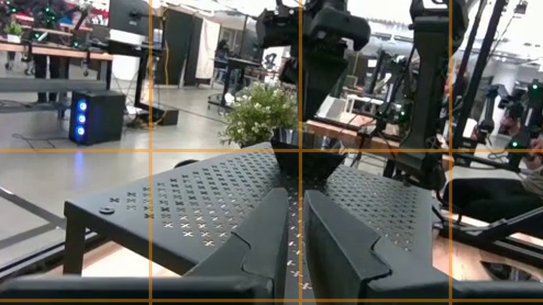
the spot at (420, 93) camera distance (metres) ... 0.668
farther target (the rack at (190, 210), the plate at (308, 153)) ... plate
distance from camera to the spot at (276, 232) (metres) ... 0.076
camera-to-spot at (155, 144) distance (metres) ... 3.796
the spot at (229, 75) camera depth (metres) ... 5.148
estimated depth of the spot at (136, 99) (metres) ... 4.560
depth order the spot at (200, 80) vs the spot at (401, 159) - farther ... spot at (200, 80)
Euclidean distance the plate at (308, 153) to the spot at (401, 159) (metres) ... 0.407
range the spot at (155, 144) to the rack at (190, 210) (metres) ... 3.727
